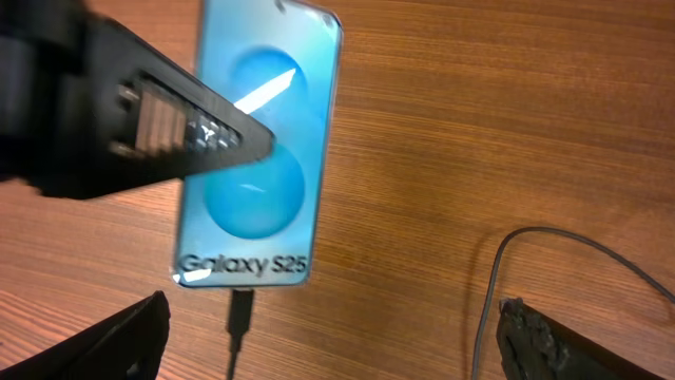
The gripper-frame move from the fingertips to the phone is 0.031 meters left, 0.068 meters up and 0.109 meters forward.
